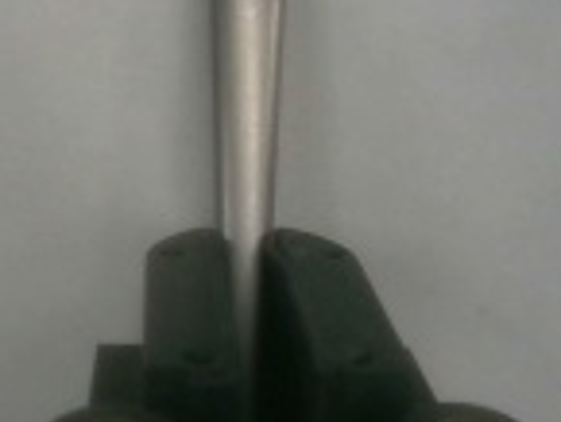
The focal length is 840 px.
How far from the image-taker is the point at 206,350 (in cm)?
7.5

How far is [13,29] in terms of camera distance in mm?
117

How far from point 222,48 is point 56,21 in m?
0.030

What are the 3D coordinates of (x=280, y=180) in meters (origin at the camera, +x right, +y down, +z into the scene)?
(0.000, -0.004, 0.115)

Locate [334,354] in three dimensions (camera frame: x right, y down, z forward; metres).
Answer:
(0.004, 0.012, 0.074)

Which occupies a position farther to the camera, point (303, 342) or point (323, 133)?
point (323, 133)

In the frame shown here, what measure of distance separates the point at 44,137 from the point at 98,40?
0.051 feet

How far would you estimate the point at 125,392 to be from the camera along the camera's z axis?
0.258ft

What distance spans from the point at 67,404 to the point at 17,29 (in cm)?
5.4

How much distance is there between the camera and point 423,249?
0.121 m

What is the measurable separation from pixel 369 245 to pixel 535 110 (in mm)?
30

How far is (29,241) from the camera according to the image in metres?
0.116

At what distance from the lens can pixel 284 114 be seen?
0.386 ft

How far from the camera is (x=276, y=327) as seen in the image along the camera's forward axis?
0.087 m

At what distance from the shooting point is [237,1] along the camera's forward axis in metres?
0.097

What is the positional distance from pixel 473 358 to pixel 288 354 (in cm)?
4.8

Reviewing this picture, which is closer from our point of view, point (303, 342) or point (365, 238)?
point (303, 342)

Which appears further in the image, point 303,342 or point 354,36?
point 354,36

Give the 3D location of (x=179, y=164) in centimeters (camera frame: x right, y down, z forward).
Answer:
(-1.4, -0.7, 11.8)

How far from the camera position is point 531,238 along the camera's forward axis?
0.123m
